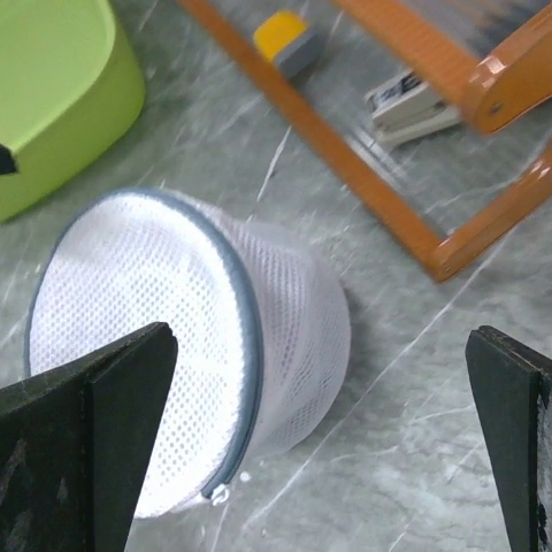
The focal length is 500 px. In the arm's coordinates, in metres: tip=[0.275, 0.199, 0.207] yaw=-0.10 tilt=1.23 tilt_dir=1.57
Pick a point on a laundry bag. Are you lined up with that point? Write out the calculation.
Laundry bag: at (159, 261)
Spot straight below the gripper: (418, 401)
Offset right in the image ~ -0.107 m
Offset up in the image ~ 0.059 m
Image right, in the arm's axes = (cos(yaw), sin(yaw)) = (cos(-0.10), sin(-0.10)) = (0.995, -0.100)
Image up, in the arm's axes = (-sin(yaw), cos(yaw)) = (0.100, 0.995)
Move = offset right * image right + offset up * image up = -0.107 * (0.995, -0.100) + 0.059 * (0.100, 0.995) = (-0.101, 0.069) m
Goal = tip + move = (0.275, 0.199) + (-0.101, 0.069) = (0.174, 0.268) m
Distance to move = sqrt((-0.101)**2 + 0.069**2) = 0.122 m
Lined up (within 0.02 m)? 0.122 >= 0.02, so no
